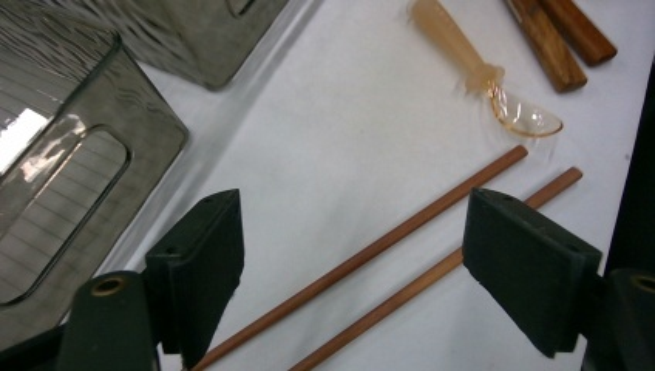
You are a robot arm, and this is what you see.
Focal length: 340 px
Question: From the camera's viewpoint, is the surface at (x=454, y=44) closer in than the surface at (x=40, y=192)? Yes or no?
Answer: No.

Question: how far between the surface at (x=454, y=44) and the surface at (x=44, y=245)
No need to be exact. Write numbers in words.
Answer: Ten inches.

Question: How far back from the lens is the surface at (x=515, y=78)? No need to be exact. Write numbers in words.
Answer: Eight inches.

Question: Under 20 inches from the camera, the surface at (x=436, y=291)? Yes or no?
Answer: Yes.

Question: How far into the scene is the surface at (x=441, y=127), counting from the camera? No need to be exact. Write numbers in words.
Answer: Eight inches.

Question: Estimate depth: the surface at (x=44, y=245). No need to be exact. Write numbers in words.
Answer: Six inches.

